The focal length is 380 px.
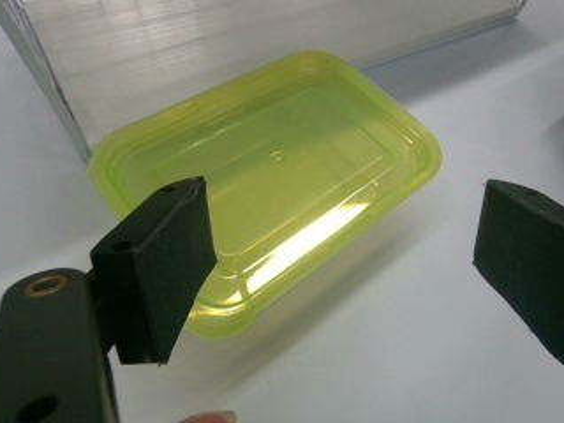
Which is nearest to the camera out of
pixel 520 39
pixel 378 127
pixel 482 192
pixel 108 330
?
pixel 108 330

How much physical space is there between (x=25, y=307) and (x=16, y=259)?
15.9 centimetres

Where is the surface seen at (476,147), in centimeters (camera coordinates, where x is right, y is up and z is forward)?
(14.0, 4.6, 26.2)

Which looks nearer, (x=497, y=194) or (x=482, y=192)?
(x=497, y=194)

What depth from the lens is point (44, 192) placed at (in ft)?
0.73

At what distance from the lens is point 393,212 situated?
0.23 metres

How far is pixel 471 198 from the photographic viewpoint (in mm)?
238

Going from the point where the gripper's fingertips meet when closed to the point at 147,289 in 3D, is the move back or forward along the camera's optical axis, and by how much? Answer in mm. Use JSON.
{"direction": "back", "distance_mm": 34}

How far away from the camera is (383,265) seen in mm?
209

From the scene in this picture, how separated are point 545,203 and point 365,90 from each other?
0.14m

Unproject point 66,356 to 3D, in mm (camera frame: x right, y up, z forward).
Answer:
(-31, -21, 57)

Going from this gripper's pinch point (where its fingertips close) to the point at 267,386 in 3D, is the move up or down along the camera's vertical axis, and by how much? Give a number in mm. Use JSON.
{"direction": "down", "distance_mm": 73}

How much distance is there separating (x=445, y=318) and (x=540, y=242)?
12.9cm

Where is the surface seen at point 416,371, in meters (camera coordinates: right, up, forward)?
(0.066, -0.078, 0.180)

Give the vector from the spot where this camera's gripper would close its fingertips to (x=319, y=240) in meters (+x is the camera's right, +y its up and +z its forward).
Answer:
(-0.005, -0.006, 0.050)

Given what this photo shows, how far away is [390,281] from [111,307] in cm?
15.8

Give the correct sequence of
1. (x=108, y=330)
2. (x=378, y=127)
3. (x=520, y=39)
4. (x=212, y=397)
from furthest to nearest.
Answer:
(x=520, y=39), (x=378, y=127), (x=212, y=397), (x=108, y=330)

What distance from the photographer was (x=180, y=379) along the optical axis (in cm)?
17.4

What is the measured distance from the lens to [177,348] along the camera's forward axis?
0.594ft

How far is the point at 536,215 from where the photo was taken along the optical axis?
80 millimetres

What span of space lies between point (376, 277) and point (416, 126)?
84mm

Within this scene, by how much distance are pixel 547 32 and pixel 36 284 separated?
0.45 m

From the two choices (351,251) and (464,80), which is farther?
(464,80)

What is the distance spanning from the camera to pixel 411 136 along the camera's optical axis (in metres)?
0.20

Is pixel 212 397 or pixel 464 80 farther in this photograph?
pixel 464 80

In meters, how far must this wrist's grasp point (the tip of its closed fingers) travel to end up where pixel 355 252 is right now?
0.10

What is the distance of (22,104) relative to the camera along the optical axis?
0.838ft
